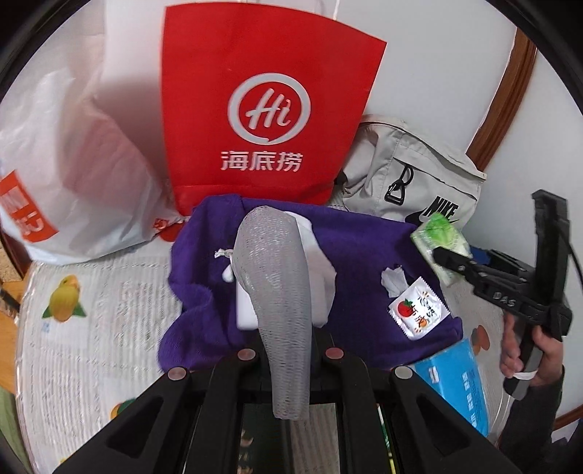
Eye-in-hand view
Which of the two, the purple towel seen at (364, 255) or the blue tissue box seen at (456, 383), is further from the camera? The purple towel
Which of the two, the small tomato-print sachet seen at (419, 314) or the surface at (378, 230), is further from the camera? The surface at (378, 230)
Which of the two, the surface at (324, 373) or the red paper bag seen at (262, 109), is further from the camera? The red paper bag seen at (262, 109)
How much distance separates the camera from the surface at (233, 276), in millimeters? 238 mm
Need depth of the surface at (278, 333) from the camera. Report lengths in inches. 2.7 in
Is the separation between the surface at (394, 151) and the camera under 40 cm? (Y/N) Y
